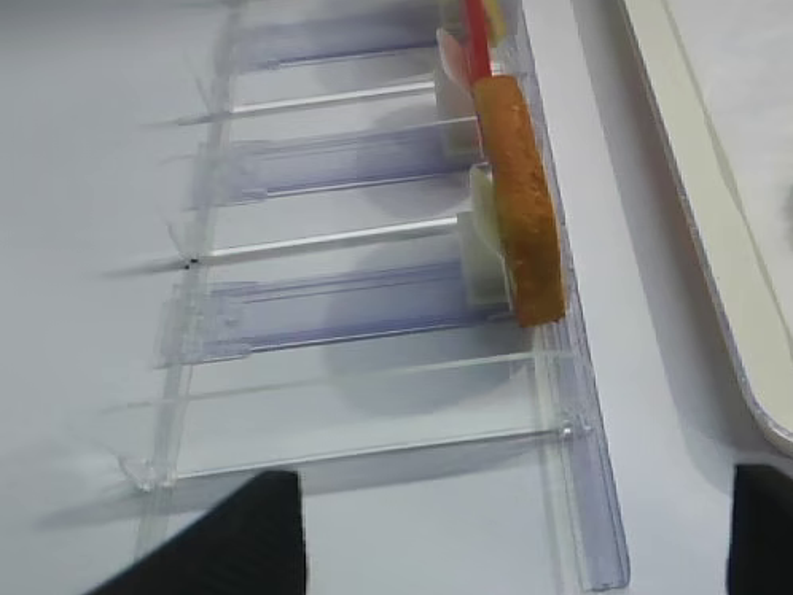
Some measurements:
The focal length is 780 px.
### How far into the scene is the red strip seen at column 480, row 61, counting from the camera? I need it in m. Format: JSON
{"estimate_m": 0.385}

### how far sideways is the red strip seen at column 480, row 61 from the tool tip
I need it in m. Format: JSON Positive means right.
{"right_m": -0.013}

### Would the jaws have to travel up or down in the wrist-cam image to be aimed directly at the red strip seen at column 480, row 61? Format: JSON
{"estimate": "up"}

